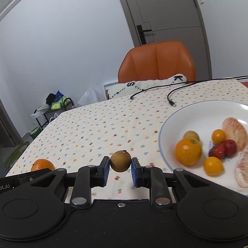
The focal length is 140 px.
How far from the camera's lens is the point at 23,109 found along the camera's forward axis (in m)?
2.05

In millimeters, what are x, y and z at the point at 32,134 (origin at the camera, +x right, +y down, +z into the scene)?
(-1336, 145, 1783)

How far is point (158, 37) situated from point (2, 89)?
2.64 m

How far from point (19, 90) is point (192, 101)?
97.96 inches

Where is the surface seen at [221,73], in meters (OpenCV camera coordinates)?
(1.025, -0.540, 1.182)

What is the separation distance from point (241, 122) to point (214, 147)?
101mm

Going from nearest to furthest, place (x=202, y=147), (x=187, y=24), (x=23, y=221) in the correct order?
(x=23, y=221)
(x=202, y=147)
(x=187, y=24)

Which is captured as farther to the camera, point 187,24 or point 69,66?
point 69,66

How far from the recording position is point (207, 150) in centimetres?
18.7

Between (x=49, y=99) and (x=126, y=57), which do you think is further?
(x=49, y=99)

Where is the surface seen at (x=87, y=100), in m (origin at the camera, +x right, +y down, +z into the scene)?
(-0.404, -0.261, 1.556)

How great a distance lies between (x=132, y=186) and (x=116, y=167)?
7.3cm

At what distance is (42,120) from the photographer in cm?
191.9

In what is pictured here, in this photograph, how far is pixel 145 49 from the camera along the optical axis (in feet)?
2.62

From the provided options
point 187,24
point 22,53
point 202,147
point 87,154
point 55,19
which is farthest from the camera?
point 22,53

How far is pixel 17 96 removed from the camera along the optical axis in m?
1.93

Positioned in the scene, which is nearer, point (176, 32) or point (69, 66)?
point (176, 32)

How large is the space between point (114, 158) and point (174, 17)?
5.533 ft

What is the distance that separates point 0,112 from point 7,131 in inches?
16.66

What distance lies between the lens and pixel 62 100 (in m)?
1.73

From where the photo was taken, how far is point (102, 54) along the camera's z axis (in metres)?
1.52

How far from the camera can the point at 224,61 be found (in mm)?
1037

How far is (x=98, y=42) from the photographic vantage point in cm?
144.5
